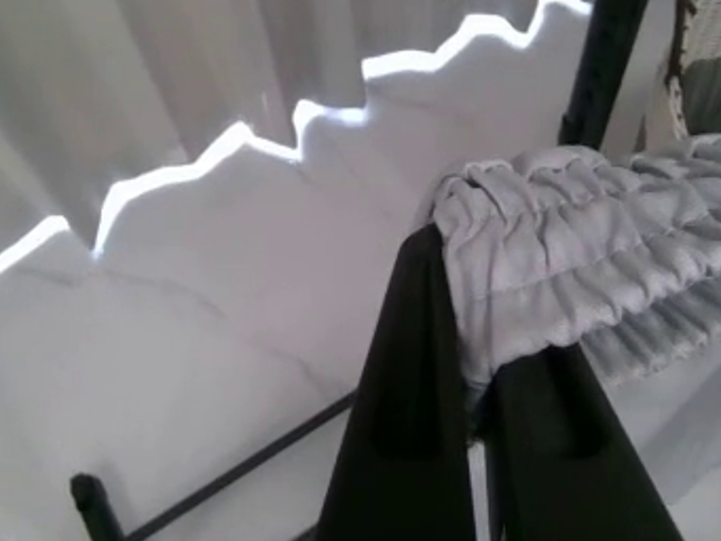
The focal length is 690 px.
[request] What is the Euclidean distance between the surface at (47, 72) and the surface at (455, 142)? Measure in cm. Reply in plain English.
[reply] Roughly 75.0 centimeters.
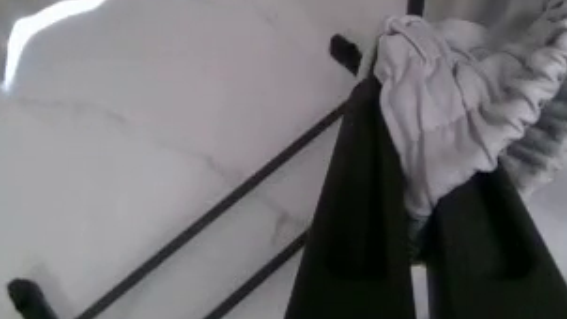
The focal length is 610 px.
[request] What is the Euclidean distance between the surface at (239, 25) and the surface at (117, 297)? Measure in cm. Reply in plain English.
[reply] Roughly 58.8 centimeters.
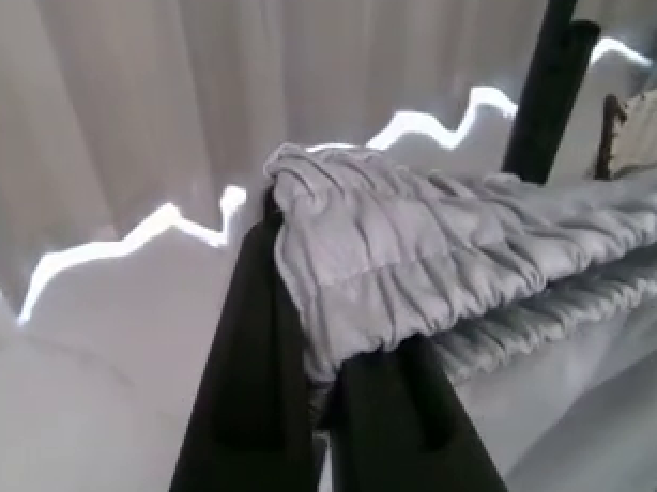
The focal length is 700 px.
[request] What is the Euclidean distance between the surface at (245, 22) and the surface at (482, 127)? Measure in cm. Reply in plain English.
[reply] Roughly 70.4 centimeters.
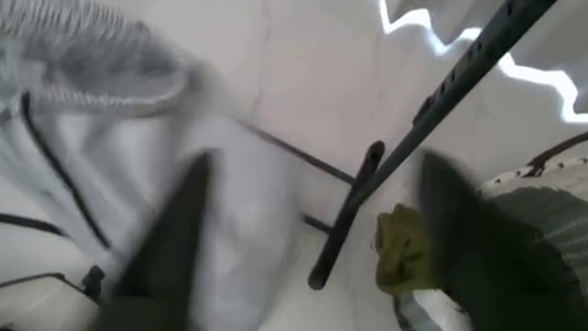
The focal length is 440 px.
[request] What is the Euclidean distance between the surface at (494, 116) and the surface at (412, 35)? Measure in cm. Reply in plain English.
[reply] Roughly 33.9 centimeters.
